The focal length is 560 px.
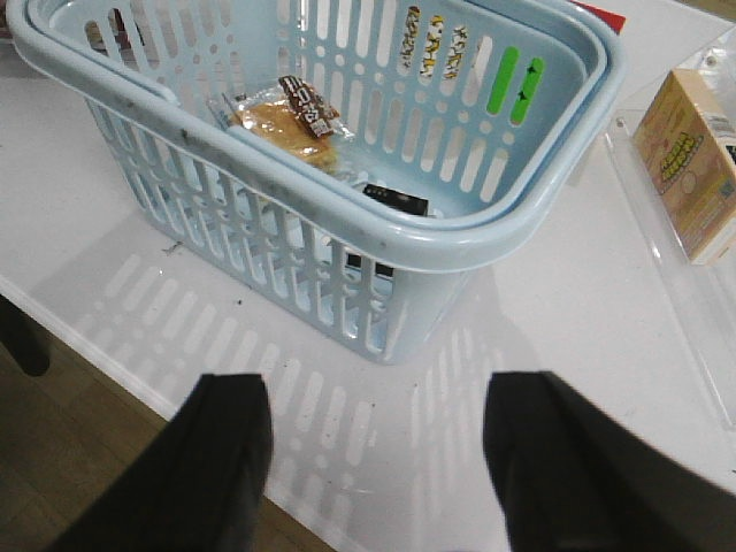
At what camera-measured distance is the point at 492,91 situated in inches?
15.84

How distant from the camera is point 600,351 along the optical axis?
1.387 feet

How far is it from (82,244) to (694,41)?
70.5 cm

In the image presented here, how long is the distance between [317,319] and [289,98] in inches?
7.52

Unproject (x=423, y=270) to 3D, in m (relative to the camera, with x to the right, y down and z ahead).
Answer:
(0.026, 0.004, 0.244)

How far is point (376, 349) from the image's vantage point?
1.262 feet

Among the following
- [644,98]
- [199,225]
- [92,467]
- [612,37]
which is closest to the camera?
[612,37]

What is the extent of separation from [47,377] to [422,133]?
3.544ft

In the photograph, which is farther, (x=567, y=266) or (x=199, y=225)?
(x=567, y=266)

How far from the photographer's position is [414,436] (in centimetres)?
37.5

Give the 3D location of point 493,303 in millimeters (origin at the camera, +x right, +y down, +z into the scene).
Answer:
(101, 31, 441)

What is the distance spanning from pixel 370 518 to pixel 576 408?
0.288 m

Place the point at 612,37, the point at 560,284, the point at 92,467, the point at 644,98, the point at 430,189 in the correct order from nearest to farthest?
the point at 612,37
the point at 560,284
the point at 430,189
the point at 644,98
the point at 92,467

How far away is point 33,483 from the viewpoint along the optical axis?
3.517 feet

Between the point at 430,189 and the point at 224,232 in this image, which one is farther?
the point at 430,189

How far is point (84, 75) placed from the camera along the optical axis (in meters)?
0.283

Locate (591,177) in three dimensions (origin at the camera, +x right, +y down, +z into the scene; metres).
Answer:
(0.213, -0.080, 0.534)

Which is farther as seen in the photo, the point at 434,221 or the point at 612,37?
the point at 612,37

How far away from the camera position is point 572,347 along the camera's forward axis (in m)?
0.423

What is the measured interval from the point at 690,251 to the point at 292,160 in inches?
14.64

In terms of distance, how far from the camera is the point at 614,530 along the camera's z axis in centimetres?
7.1

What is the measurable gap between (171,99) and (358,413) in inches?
8.94

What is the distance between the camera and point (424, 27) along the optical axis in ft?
1.310
